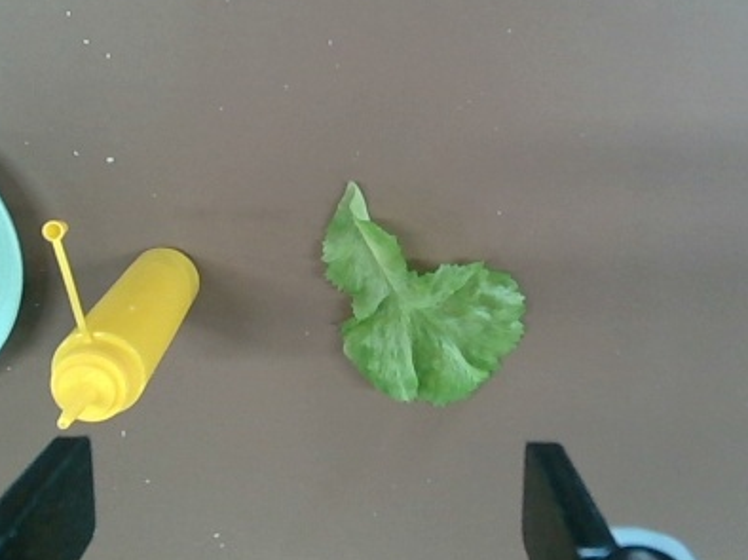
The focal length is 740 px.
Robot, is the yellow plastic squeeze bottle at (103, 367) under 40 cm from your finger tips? Yes.
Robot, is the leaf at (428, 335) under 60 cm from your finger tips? Yes.
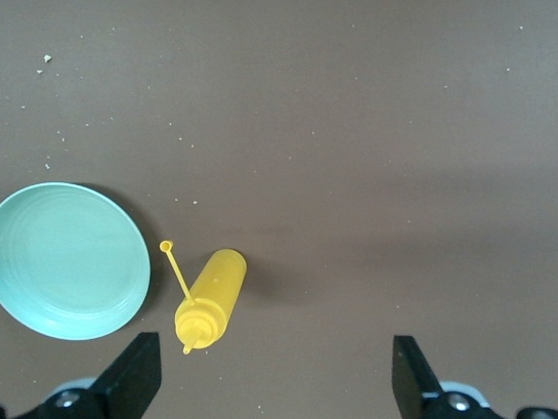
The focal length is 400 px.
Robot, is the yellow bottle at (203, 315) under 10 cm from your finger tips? No.
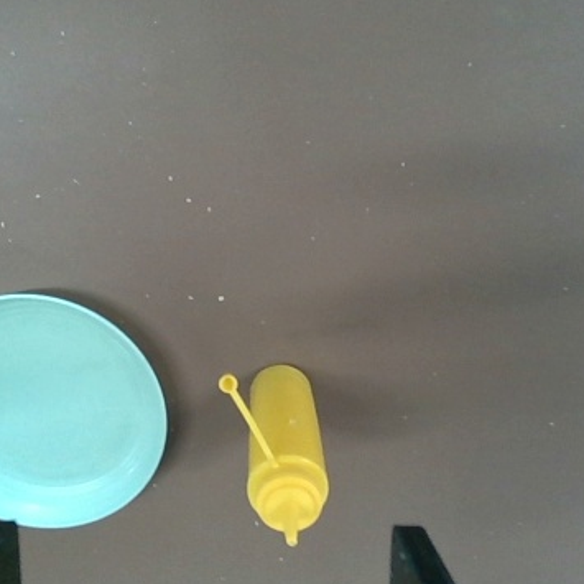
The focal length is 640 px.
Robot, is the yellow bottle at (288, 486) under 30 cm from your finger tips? Yes.
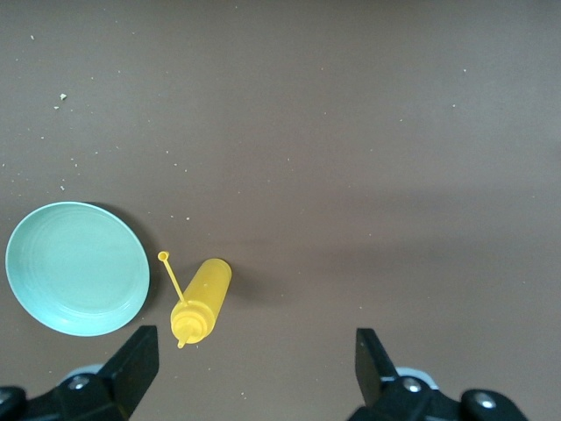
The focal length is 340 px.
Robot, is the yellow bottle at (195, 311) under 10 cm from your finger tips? No.
